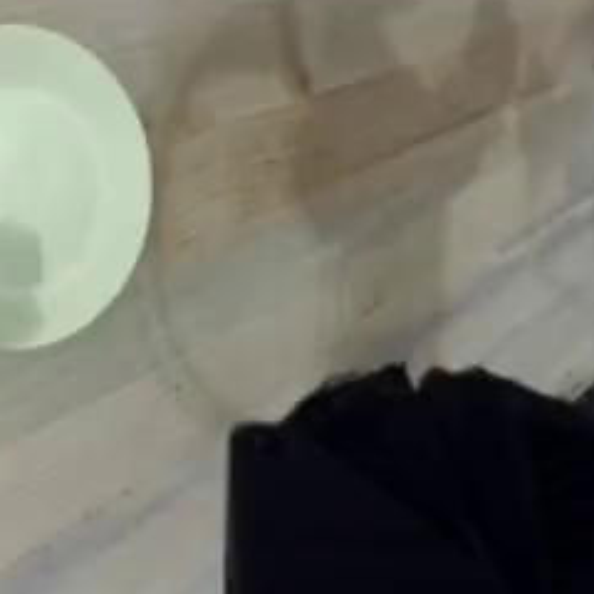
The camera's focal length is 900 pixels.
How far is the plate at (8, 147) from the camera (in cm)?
31.9
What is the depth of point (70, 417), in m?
0.362
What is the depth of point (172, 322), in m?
0.393
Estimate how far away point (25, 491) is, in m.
0.354
